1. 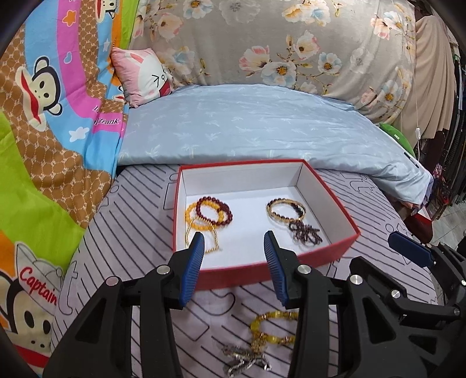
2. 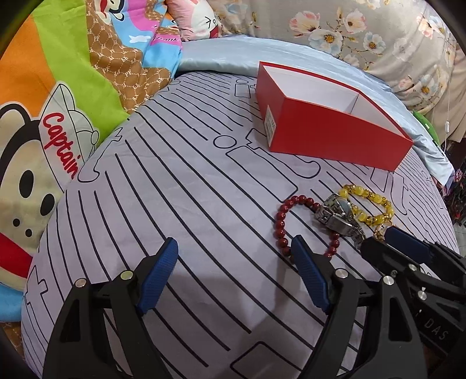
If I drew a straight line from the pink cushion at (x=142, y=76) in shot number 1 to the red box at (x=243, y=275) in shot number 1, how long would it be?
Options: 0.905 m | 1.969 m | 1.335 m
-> 0.905 m
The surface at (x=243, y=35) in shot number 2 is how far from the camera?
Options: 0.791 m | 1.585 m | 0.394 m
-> 0.791 m
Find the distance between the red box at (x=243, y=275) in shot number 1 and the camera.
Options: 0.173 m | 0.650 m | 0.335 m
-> 0.173 m
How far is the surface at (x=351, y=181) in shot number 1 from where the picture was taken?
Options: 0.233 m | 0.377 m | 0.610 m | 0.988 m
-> 0.377 m
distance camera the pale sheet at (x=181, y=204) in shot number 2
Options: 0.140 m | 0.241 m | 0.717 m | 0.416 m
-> 0.140 m
